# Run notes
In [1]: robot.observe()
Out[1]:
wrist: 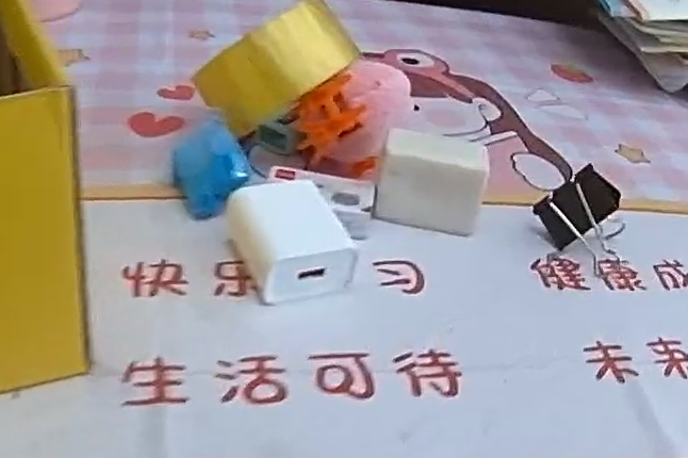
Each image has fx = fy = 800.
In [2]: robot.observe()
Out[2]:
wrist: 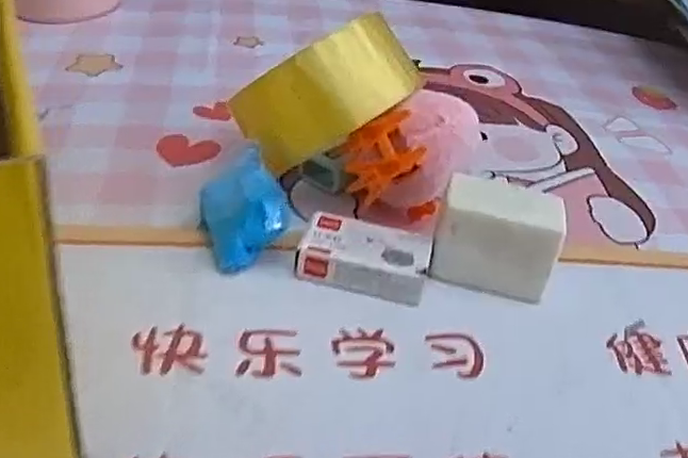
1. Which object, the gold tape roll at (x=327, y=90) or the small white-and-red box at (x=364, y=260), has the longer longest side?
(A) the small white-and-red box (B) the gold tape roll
(B)
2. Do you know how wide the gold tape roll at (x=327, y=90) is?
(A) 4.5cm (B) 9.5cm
(A)
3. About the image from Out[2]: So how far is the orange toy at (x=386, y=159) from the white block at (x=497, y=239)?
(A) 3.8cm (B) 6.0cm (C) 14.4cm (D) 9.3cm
(B)
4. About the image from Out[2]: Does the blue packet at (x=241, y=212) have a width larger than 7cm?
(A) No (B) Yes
(A)
